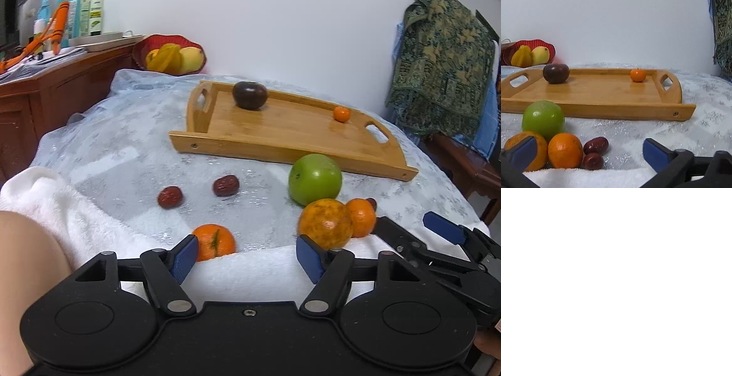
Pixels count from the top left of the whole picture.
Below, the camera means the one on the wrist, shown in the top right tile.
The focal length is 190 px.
**Based on this photo, what's the distance between the tiny mandarin at <638, 75> and the dark round fruit at <556, 73>?
Options: 12 inches | 7 inches**
7 inches

**Please give distance of the surface at <583, 120> from the surface at <514, 10>.
Options: 32 inches | 110 inches | 60 inches**
32 inches

**Which one's further back, the wooden tray at <598, 109> or the dark round fruit at <556, 73>?
Options: the wooden tray | the dark round fruit**
the dark round fruit

**Tell me the distance from the viewpoint to the tiny mandarin at <638, 75>.
Options: 17 inches | 12 inches**
17 inches

**Camera distance of the surface at <692, 40>?
Options: 47 inches | 30 inches | 13 inches | 19 inches**
30 inches

**depth of the surface at <633, 160>
Options: 6 inches | 8 inches**
8 inches

**depth of the surface at <632, 50> relative to the surface at <583, 120>, how much more
Options: 45 inches | 21 inches**
21 inches

**Quick one: the surface at <530, 94> nearer the lens than the surface at <514, 10>?
Options: Yes | No**
Yes

